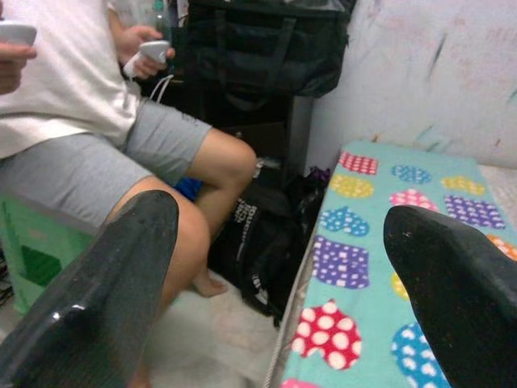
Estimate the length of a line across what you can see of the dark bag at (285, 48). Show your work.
Real size ≈ 46.7 cm
Opposite edges: (186, 48), (344, 48)
Size in the image = 344 - 186 = 158 px
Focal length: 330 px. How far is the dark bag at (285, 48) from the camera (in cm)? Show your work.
Distance from the camera = focal length · real size / size in the image = 330 · 46.7 / 158 = 97.5 cm
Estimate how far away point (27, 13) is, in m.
0.550
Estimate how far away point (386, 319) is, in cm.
57.1
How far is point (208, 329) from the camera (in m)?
1.026
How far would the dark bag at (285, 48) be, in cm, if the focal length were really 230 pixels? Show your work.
Distance from the camera = focal length · real size / size in the image = 230 · 46.7 / 158 = 68.0 cm
